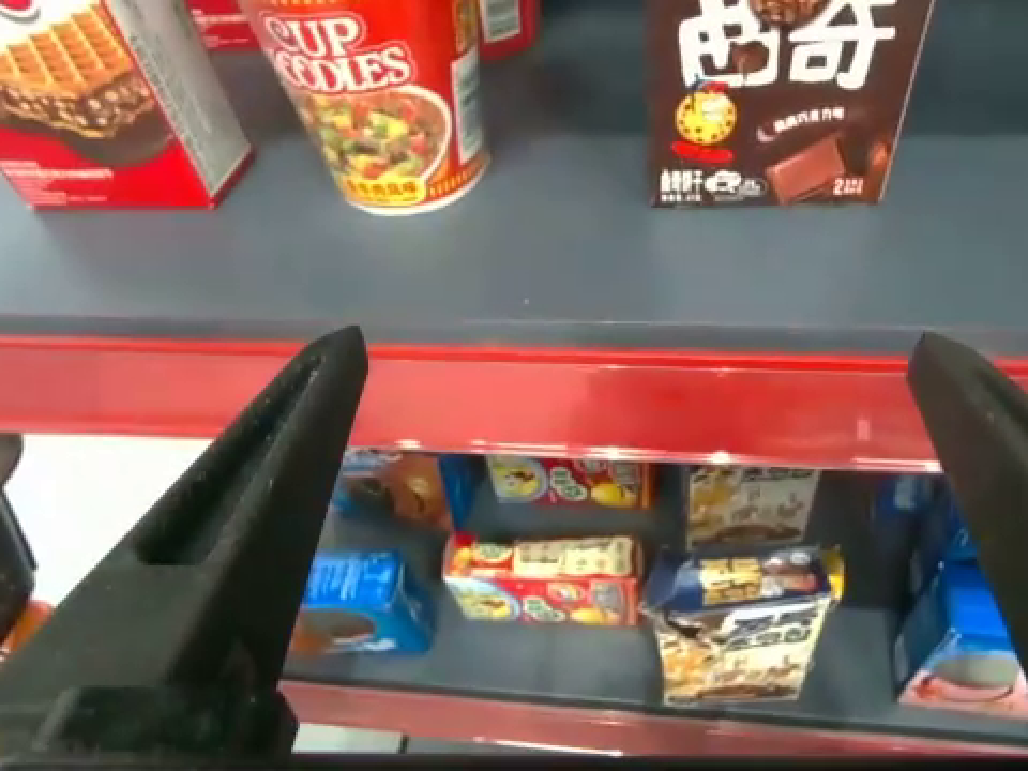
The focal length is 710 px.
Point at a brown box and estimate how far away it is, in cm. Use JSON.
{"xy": [787, 97], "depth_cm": 22.5}
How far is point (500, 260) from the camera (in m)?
0.250
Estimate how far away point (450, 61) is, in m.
0.238
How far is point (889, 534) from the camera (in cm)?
55.6
